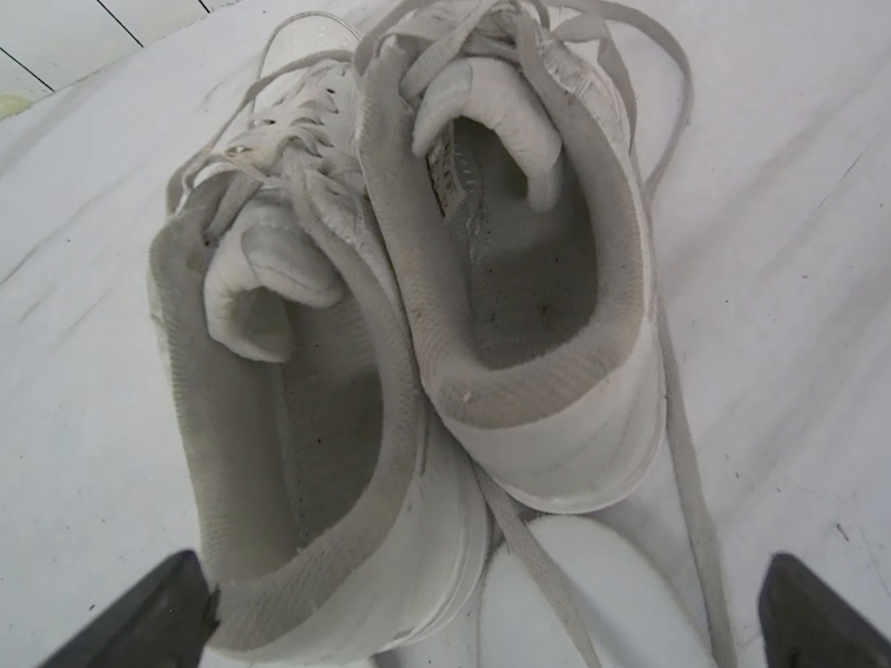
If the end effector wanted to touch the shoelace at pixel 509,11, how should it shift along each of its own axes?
0.2 in to the right, 2.9 in up, 5.0 in forward.
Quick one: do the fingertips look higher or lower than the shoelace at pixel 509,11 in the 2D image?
Lower.
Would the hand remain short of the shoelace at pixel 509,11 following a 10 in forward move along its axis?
No.
